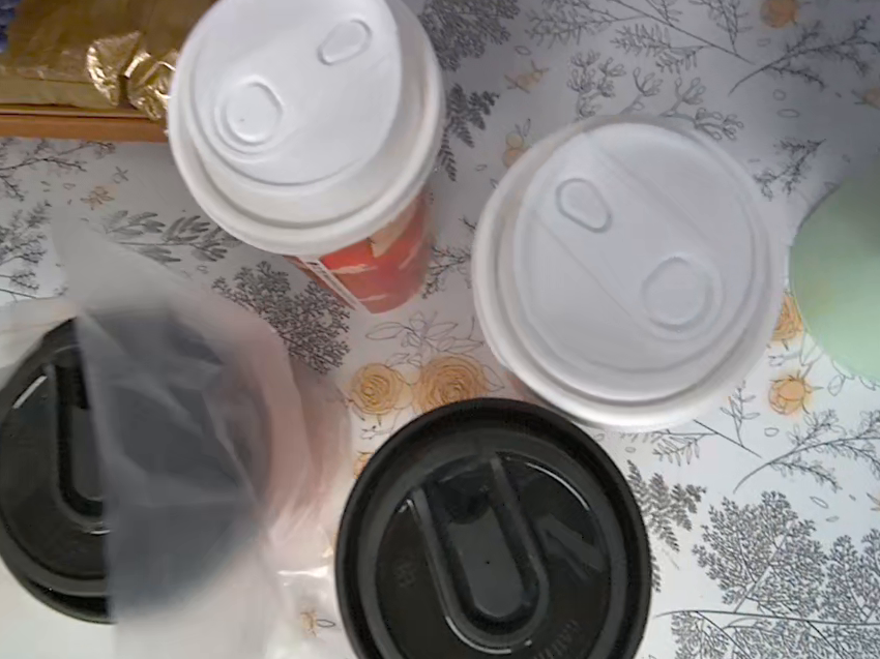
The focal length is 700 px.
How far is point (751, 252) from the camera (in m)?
0.196
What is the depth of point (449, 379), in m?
0.378
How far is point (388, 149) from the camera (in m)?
0.213
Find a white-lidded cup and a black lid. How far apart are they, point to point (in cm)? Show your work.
White-lidded cup: pixel (631, 240), depth ≈ 19.7 cm
Black lid: pixel (493, 538), depth ≈ 18.5 cm
Offset in the image plane ≈ 8.6 cm
Depth offset = 19.7 - 18.5 = 1.2 cm
Total distance = sqrt(offset in the image plane^2 + depth offset^2) = sqrt(8.6^2 + 1.2^2) = 8.7 cm
